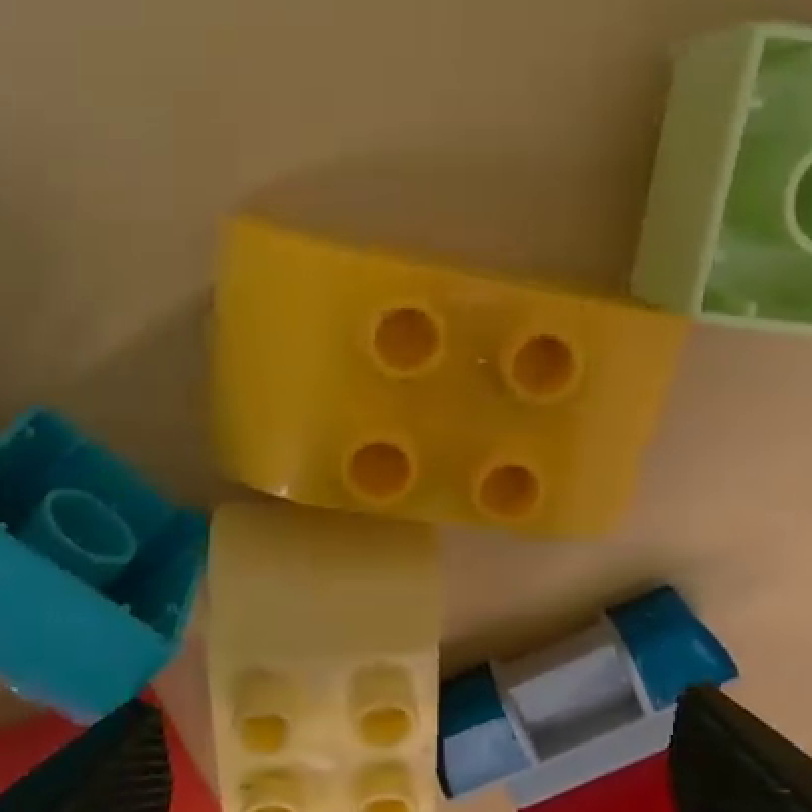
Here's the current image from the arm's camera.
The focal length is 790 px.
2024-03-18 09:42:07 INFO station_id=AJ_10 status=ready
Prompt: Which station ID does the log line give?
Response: AJ_10

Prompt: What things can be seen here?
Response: Toy building blocks, black gripper fingertips and a plain tan surface

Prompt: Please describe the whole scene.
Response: Several plastic toy building blocks in different colours lie scattered on a plain tan surface. Some show their studs, while others are tipped to show their hollow undersides. Two dark gripper tips reach in from the bottom corners, with patches of red near them.

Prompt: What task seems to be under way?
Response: Picking up or sorting toy blocks

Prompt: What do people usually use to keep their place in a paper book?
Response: A bookmark

Prompt: How far forward until the jaws are level with the yellow-orange curved block @ (440, 381) (centimetres)?
Response: Roughly 2.1 centimetres ahead of the tips.

Prompt: how far forward must the claw go to be level with the turquoise block @ (57, 557)
Use centimetres.
Response: 1.0 centimetres.

Prompt: What is the current distance between the fingertips and the pale yellow block @ (323, 667) (centimetres)?
Response: I'd put it at 2.0 centimetres.

Prompt: how do i move the hand so it points straight at the turquoise block @ (57, 557), left/right and up/down
Use centimetres.
Response: Jog 4.4 centimetres left and 1.9 centimetres up.

